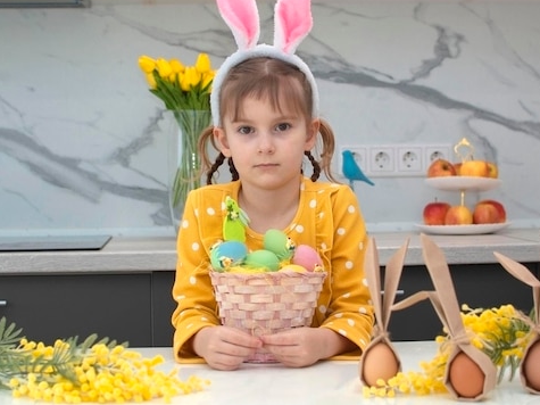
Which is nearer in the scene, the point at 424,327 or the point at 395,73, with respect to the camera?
the point at 424,327

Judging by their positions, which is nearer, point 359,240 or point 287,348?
point 287,348

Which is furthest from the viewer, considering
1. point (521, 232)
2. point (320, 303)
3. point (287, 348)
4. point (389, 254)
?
point (521, 232)

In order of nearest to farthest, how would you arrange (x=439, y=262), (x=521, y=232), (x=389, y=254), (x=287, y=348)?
(x=439, y=262), (x=287, y=348), (x=389, y=254), (x=521, y=232)

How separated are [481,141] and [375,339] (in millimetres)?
1900

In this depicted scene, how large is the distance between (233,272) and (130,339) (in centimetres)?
109

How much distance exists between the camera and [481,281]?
2140mm

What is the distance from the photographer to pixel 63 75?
102 inches

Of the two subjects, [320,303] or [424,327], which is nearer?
[320,303]

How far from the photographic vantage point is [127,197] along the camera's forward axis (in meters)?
2.62

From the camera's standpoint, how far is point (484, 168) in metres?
2.54

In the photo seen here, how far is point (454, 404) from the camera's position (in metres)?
0.86

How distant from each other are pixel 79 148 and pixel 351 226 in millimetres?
1386

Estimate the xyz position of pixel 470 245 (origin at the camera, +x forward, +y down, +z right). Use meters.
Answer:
(2.13, 0.10, 0.46)

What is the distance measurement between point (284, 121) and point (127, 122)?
55.3 inches

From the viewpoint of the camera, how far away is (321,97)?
105 inches

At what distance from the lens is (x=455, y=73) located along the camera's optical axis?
8.86ft

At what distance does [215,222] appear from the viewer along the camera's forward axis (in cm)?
140

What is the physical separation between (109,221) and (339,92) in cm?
75

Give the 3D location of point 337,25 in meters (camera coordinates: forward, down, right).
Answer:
(2.66, -0.51, 0.19)

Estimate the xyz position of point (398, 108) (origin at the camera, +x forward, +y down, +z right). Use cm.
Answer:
(268, -27, 37)

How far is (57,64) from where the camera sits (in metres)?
2.60

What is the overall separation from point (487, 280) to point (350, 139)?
69 centimetres
